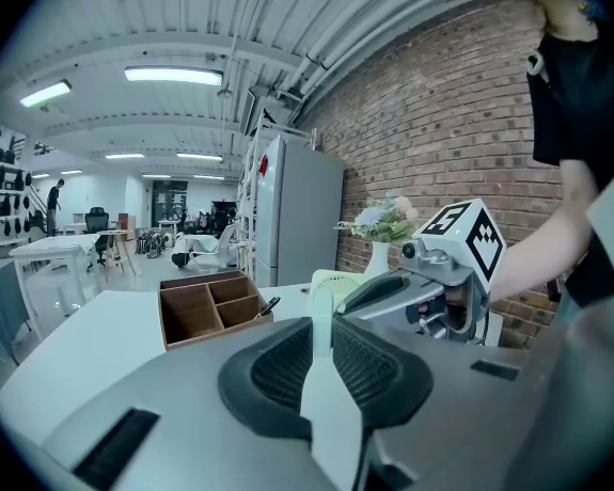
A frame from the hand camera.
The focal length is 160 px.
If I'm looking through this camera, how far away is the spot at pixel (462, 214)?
11.5 centimeters

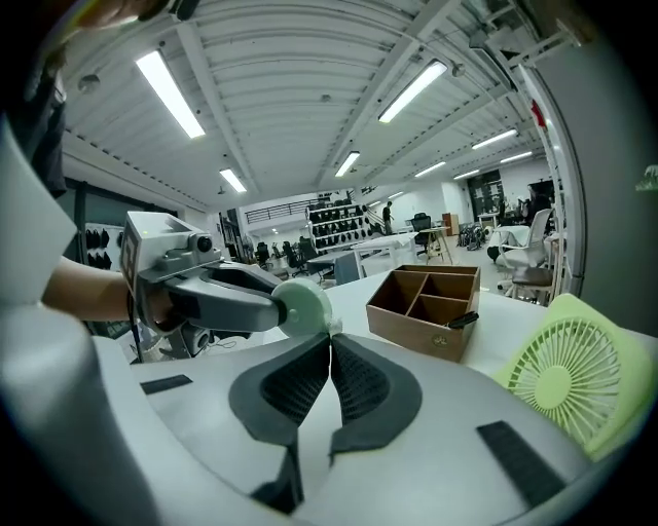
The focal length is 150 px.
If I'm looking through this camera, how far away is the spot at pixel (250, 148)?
231.3 centimeters

